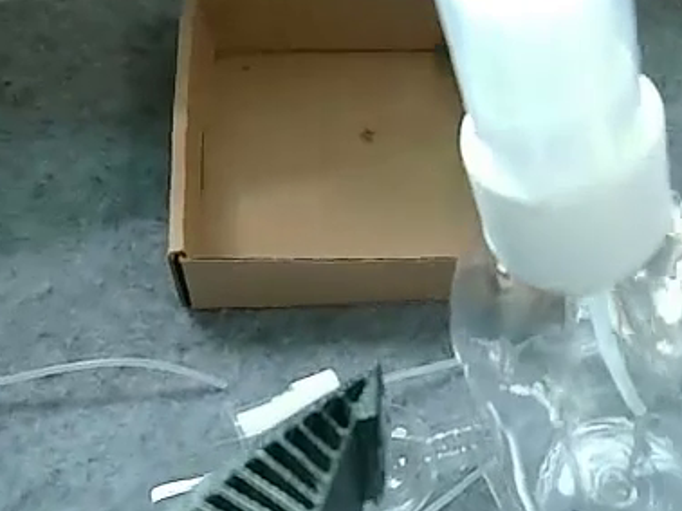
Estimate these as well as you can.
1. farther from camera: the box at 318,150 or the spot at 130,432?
The box at 318,150.
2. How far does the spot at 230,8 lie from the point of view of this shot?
410 millimetres.
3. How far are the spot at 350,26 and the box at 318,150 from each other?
72 millimetres.
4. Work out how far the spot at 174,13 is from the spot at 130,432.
241 millimetres.
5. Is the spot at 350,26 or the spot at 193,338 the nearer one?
The spot at 193,338.
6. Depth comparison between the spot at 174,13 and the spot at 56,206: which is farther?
The spot at 174,13.
